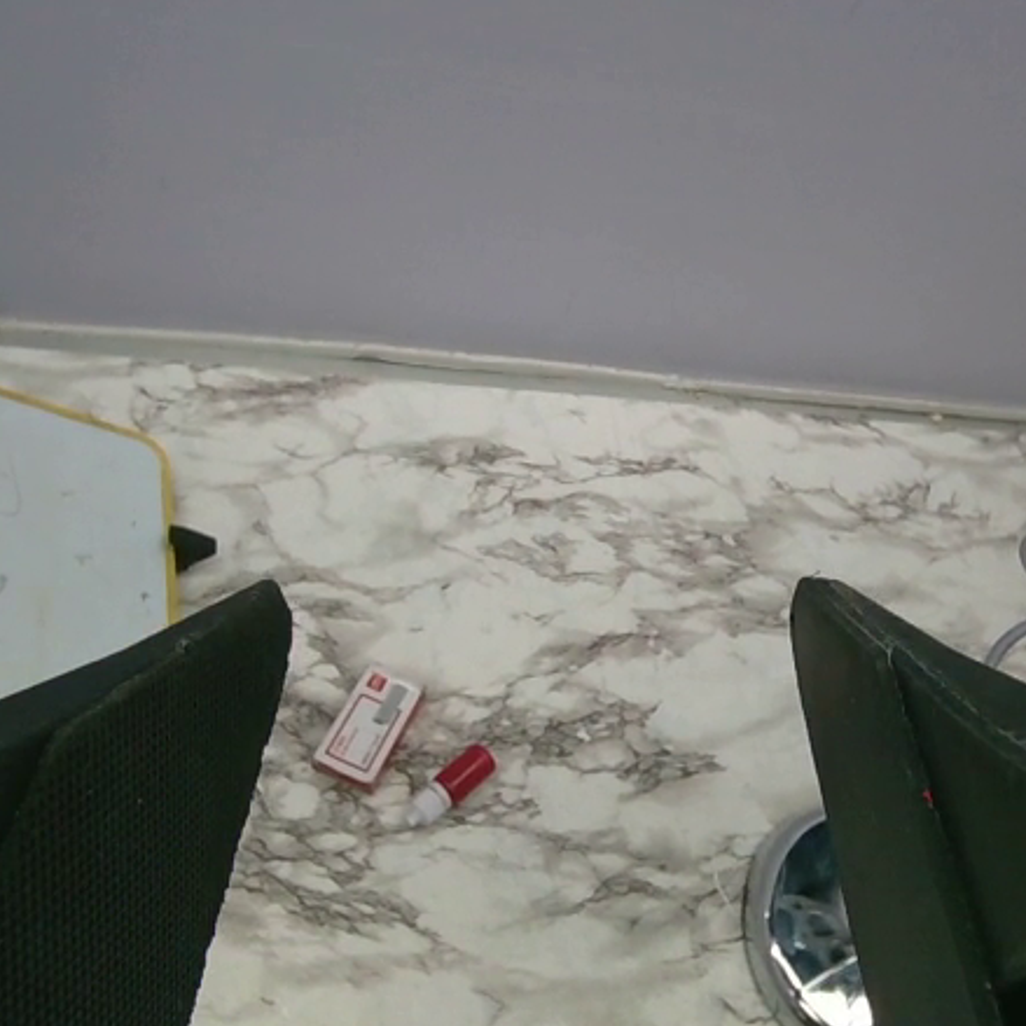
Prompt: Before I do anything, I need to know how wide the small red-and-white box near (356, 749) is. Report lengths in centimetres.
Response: 3.7 cm wide.

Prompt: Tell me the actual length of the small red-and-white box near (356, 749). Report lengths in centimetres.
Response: close to 6.5 cm

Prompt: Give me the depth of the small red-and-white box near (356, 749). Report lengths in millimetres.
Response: Roughly 516 mm.

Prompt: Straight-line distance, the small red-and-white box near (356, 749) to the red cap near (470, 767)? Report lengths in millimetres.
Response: Roughly 65 mm.

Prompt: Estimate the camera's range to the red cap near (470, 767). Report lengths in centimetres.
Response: Looks like 52.0 cm.

